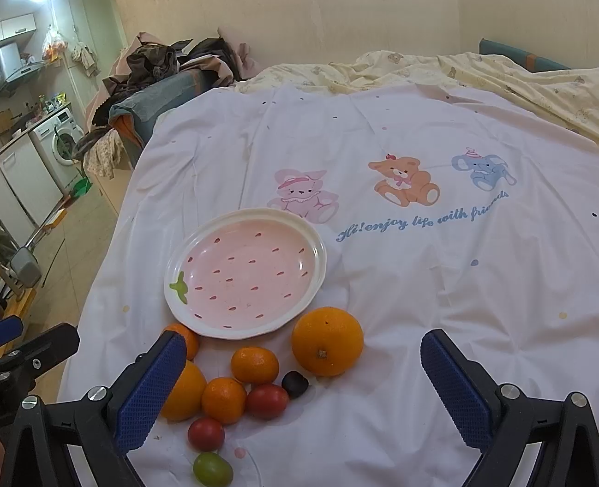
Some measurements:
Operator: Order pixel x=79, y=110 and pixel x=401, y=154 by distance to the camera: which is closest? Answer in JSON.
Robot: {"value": "pixel x=401, y=154"}
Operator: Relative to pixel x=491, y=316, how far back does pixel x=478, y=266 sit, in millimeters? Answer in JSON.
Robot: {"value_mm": 41}
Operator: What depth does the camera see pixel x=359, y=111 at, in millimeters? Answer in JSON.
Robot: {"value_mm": 655}
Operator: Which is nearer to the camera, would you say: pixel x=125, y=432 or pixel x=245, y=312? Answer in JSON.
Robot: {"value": "pixel x=125, y=432"}
